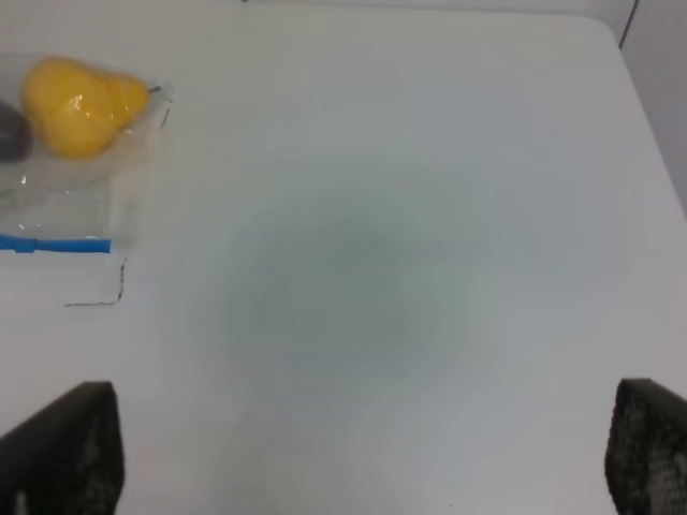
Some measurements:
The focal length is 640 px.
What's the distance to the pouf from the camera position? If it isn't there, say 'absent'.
absent
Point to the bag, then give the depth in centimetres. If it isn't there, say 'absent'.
[75, 182], 50.4 cm
